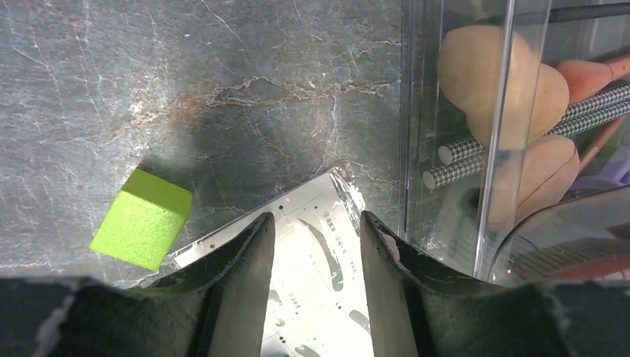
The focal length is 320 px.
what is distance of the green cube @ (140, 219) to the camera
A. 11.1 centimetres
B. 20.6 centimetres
A
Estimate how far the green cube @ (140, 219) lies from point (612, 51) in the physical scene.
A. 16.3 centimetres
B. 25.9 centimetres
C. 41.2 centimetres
B
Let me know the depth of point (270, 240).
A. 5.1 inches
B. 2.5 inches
A
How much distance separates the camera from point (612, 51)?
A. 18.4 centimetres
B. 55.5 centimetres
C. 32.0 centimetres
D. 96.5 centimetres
A
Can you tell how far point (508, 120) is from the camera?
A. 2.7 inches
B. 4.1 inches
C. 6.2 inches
B
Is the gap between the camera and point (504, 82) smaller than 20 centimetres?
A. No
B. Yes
B
